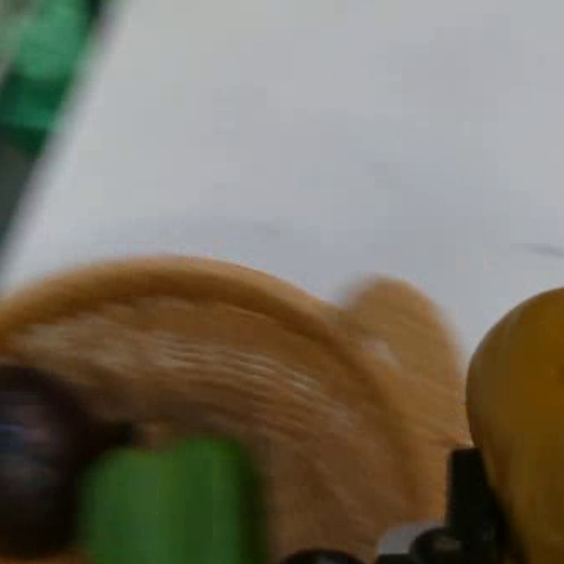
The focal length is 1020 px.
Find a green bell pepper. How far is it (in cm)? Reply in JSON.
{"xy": [173, 544], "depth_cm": 38.5}
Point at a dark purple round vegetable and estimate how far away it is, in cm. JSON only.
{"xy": [7, 456], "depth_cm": 40.5}
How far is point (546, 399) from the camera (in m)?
0.15
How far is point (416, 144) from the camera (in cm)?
54.7
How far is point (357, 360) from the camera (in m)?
0.39
